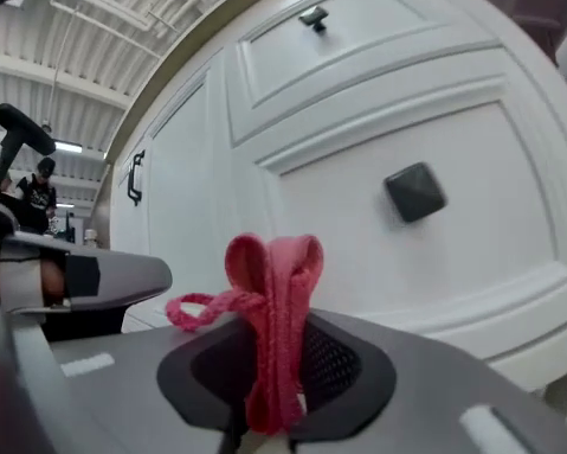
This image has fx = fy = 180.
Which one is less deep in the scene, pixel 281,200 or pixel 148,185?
pixel 281,200

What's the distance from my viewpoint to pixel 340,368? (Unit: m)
about 0.059 metres

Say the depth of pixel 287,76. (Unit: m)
about 0.147 metres

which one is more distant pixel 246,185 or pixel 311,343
pixel 246,185

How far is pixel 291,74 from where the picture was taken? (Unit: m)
about 0.144 metres

